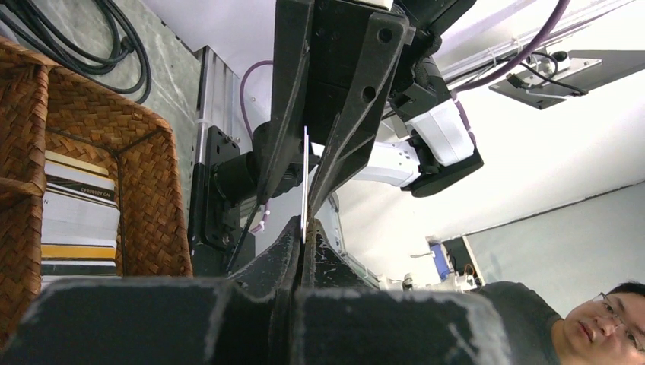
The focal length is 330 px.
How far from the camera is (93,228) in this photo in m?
0.267

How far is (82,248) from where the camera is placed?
254 mm

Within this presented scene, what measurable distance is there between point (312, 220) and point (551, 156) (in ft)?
6.110

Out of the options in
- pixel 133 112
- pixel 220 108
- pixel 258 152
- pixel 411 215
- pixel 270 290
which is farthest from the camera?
pixel 411 215

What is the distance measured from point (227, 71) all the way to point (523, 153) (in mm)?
1443

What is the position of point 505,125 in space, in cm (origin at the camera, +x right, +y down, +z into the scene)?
(72.3, -23.4, 128.2)

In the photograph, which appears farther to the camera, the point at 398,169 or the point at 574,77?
the point at 574,77

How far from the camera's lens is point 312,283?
76mm

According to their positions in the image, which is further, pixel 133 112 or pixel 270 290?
pixel 133 112

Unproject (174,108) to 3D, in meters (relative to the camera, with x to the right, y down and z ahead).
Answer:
(-0.206, -0.107, 0.458)

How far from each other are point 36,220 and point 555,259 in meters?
2.773

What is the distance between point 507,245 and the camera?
2.381 metres

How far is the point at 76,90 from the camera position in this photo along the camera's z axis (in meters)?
0.248

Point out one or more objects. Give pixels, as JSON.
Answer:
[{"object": "card", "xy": [305, 175]}]

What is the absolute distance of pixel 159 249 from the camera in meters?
0.285

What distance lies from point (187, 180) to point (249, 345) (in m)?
0.423

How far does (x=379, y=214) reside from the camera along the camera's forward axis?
1.885m

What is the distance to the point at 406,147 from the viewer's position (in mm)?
509
